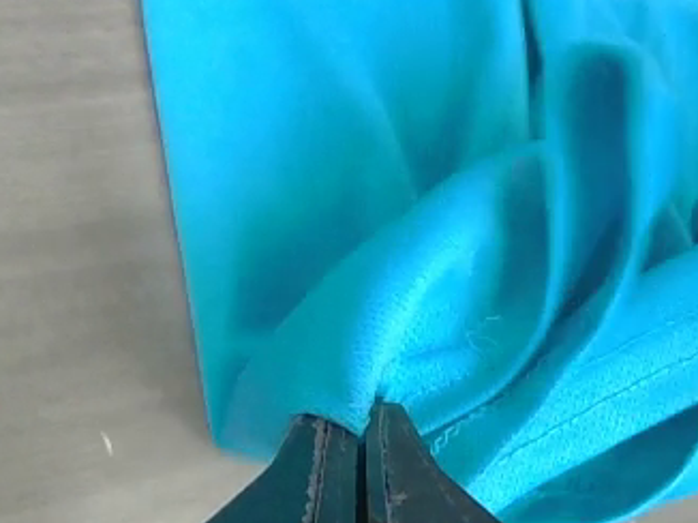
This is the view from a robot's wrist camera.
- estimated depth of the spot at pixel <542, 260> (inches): 7.1
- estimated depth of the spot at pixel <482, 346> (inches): 6.7
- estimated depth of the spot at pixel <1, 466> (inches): 8.7
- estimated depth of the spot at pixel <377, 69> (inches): 10.0
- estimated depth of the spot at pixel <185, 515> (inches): 9.2
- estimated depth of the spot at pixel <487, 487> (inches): 6.4
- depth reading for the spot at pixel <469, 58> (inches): 10.3
